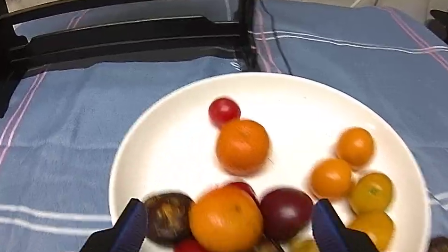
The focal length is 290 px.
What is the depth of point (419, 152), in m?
0.277
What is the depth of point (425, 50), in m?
0.453
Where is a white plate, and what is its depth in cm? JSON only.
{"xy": [158, 146], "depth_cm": 24.9}
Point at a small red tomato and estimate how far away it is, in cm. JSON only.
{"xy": [225, 111], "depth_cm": 27.0}
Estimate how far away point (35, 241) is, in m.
0.187
